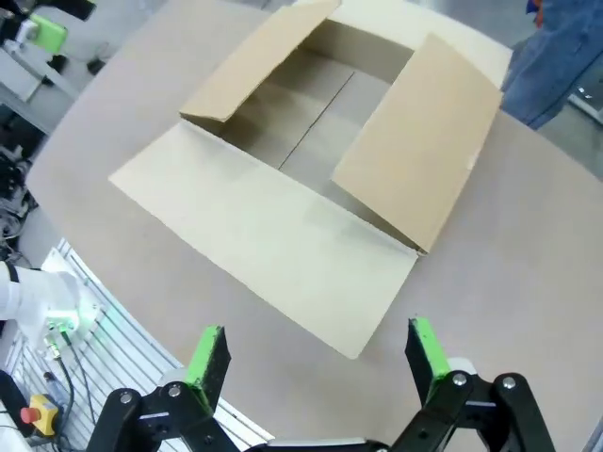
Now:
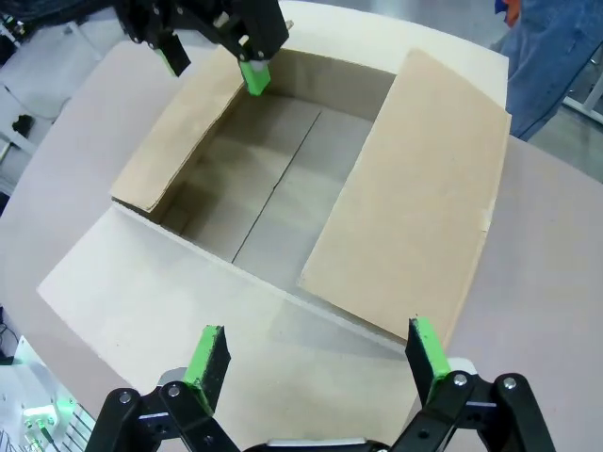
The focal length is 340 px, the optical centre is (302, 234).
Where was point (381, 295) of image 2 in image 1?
[386, 196]
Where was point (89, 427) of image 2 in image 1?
[108, 332]
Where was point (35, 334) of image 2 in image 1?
[77, 237]
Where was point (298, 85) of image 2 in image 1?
[337, 49]
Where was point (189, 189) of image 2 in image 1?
[240, 120]
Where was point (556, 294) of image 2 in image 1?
[528, 243]
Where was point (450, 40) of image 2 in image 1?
[465, 30]
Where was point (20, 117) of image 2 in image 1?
[54, 56]
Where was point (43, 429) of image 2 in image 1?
[63, 333]
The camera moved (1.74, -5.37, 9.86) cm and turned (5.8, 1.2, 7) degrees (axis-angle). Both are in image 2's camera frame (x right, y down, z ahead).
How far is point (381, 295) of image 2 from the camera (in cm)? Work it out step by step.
Same point in image 1: (386, 196)
Lens distortion: small
Corrected for the turn = (386, 196) rotated by (-5.8, -1.2, -7) degrees = (375, 221)
Shift in y = 221 − 295 = -74 px
Pixels from centre = 221 − 234 = -13 px
Depth = (focal length × move down − pixels from centre × move ahead) / shift = (340 × (-5.37) − (-13) × 9.86) / (-74) = (-1825.8 − (-128.18)) / (-74) = -1697.62 / (-74) = 22.9 cm
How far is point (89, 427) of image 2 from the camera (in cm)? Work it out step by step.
Same point in image 1: (108, 332)
Lens distortion: too large to triangulate
Depth ≈ 49.0 cm
